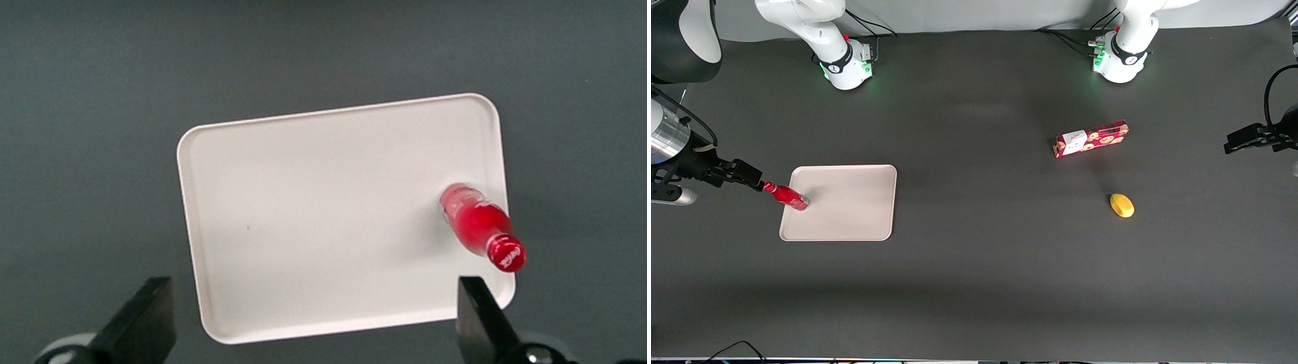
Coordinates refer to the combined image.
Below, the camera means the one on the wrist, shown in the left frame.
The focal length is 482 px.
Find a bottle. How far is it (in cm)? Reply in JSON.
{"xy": [481, 225], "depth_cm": 42.8}
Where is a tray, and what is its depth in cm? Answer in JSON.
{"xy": [311, 208], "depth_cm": 57.0}
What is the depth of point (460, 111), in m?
0.564
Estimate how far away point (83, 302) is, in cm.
57.4
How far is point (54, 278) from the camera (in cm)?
57.2
